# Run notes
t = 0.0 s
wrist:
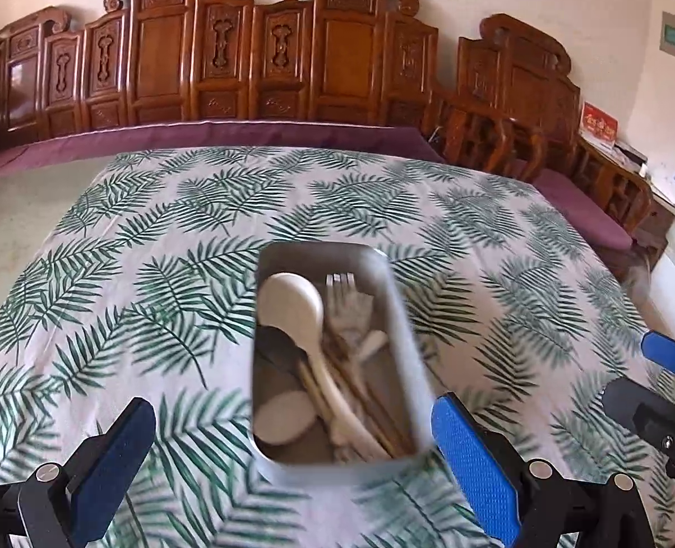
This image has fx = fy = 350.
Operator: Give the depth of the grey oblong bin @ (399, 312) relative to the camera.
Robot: 11 inches
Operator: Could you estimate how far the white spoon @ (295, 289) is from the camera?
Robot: 11 inches
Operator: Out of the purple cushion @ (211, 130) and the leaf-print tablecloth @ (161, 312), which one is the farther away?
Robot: the purple cushion
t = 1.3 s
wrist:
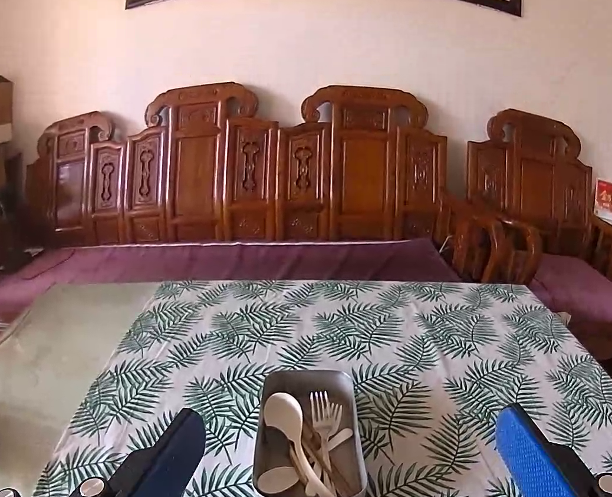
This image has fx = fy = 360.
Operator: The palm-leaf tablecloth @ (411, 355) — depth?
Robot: 23 inches
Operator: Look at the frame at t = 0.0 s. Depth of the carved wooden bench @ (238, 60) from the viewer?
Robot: 41 inches
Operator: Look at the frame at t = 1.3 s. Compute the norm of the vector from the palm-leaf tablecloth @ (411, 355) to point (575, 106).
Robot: 64 inches
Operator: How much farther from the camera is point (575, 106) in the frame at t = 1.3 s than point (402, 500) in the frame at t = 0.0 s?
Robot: 44 inches
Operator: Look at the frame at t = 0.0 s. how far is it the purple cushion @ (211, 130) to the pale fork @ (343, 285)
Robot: 37 inches
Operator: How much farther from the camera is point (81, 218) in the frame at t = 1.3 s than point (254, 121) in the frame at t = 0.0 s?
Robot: 17 inches
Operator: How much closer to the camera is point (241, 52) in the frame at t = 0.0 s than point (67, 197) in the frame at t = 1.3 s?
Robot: 19 inches
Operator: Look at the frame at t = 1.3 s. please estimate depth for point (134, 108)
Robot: 58 inches
